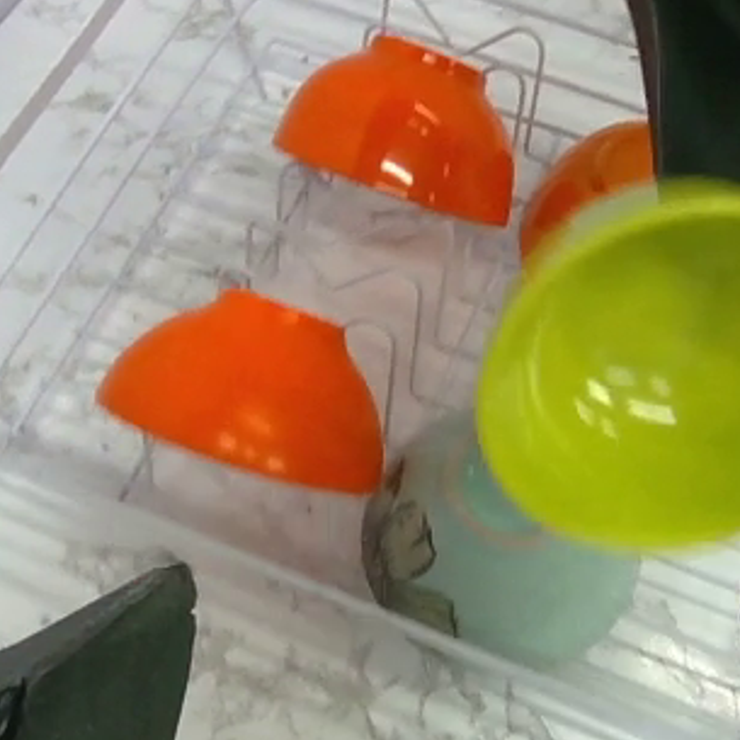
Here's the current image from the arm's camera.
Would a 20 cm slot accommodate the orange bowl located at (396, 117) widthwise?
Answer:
yes
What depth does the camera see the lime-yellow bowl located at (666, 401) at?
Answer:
I'd estimate 26.9 cm.
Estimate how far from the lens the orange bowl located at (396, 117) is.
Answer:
Around 38.4 cm.
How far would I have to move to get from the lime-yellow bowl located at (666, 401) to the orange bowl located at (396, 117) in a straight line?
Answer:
I'd say 18.9 cm.
